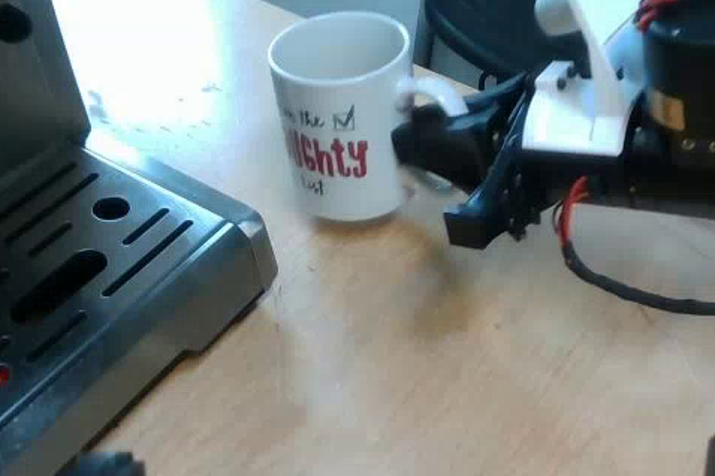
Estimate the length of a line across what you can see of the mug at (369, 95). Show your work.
Real span ~ 11.8 cm
Edge pixels: (353, 12), (392, 210)
Apparent span = sqrt((392 - 353)**2 + (210 - 12)**2) = 202 px
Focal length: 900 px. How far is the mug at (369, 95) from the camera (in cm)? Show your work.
Distance from the camera = focal length * real span / apparent span = 900 * 11.8 / 202 = 52.6 cm
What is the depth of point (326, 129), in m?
0.50
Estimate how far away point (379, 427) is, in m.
0.47
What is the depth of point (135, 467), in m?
0.11
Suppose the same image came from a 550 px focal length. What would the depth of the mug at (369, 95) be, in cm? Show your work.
Distance from the camera = focal length * real span / apparent span = 550 * 11.8 / 202 = 32.1 cm
